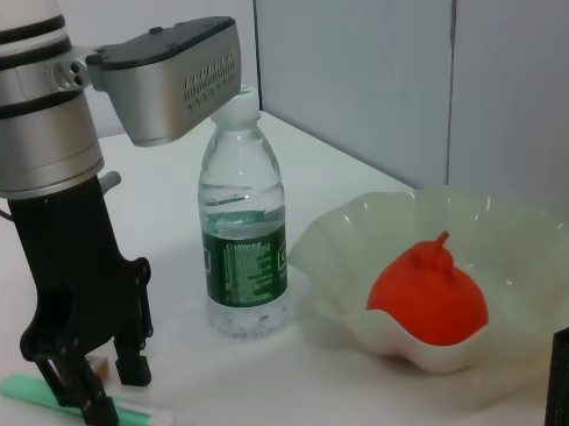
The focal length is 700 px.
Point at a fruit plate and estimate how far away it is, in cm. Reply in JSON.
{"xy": [537, 271], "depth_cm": 54.0}
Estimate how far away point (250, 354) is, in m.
0.492
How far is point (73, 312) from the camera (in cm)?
36.9
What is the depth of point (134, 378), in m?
0.451
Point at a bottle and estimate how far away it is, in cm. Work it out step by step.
Pixel: (242, 193)
Opposite edges: (201, 214), (284, 210)
Size in the image = √((284 - 201)² + (214 - 210)²) = 83 px
True size ≈ 5.7 cm
Depth = focal length × true size / size in the image = 700 × 5.7 / 83 = 48.1 cm
